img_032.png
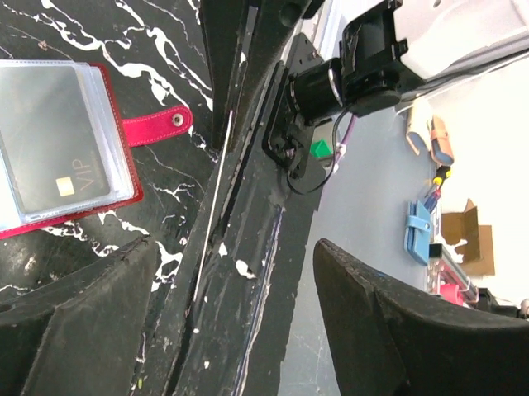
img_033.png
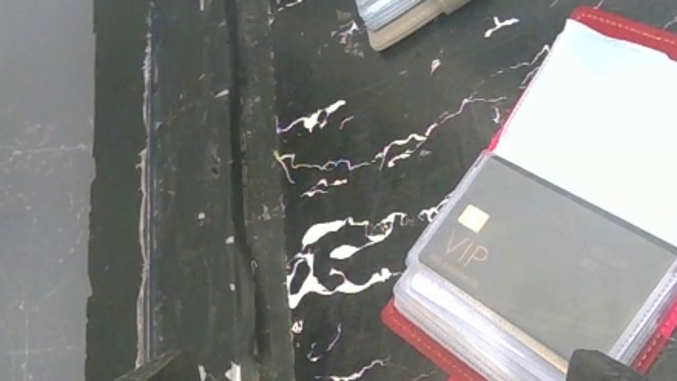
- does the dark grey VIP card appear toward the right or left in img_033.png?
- right
